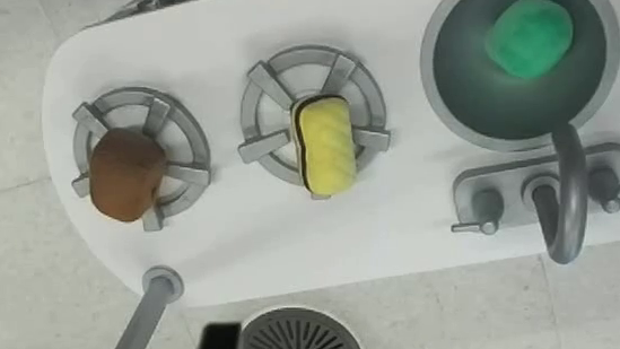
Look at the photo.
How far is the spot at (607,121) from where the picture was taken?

71.4 centimeters

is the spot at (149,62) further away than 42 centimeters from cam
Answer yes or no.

Yes

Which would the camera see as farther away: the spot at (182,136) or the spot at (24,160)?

The spot at (24,160)

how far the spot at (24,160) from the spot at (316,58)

78.2 centimeters

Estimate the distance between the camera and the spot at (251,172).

79.1 centimeters

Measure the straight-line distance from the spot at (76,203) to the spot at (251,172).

18.7 centimeters

